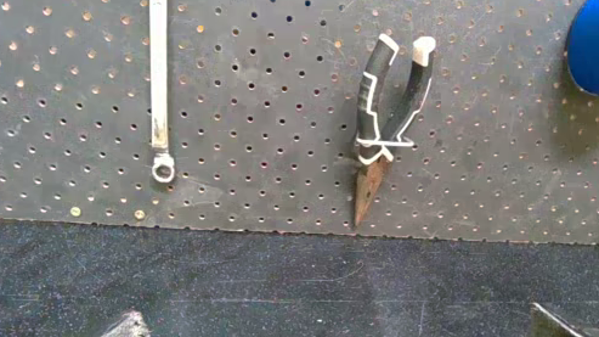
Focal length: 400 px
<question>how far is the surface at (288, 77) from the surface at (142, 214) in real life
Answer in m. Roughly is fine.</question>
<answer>About 0.18 m, straight-line.</answer>
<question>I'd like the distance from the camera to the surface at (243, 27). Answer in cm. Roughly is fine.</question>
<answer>Roughly 30 cm from the viewpoint.</answer>
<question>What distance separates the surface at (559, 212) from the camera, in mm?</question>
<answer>I'd estimate 373 mm.</answer>
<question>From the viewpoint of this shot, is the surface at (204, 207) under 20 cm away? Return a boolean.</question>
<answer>False</answer>
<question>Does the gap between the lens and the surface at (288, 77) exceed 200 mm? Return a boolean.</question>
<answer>True</answer>
